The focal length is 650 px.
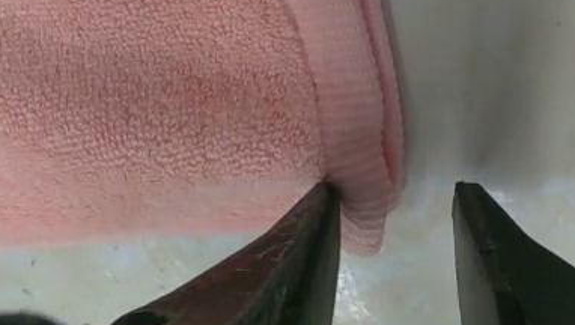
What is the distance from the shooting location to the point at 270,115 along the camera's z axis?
14.9 centimetres

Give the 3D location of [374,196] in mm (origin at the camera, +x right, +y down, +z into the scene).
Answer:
(21, 8, 157)

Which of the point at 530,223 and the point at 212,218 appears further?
the point at 212,218

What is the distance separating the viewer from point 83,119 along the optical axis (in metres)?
0.162

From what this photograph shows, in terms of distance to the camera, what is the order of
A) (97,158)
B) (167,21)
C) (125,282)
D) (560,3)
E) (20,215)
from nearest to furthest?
(560,3), (167,21), (97,158), (20,215), (125,282)

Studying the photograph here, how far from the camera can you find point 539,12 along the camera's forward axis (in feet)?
0.394

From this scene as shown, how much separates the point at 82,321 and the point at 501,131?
0.531 ft

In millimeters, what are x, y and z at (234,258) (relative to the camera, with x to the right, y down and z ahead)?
(-7, 14, 102)

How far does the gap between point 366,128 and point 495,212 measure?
39mm

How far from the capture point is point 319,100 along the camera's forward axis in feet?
0.469

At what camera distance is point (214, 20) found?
0.455 ft

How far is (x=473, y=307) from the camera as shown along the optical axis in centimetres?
11.9

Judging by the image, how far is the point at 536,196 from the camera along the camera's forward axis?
14.9 centimetres

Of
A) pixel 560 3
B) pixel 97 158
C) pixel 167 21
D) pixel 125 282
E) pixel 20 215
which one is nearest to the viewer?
pixel 560 3

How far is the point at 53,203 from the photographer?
18.8cm

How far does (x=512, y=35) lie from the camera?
4.92 inches

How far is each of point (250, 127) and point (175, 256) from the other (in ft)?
0.217

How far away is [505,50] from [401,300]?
8.7cm

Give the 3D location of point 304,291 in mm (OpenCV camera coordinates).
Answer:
(3, 21, 109)

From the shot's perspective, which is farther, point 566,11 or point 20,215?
point 20,215

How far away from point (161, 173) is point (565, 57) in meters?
0.099

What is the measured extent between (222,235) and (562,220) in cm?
9.2

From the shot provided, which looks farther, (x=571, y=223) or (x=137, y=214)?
(x=137, y=214)
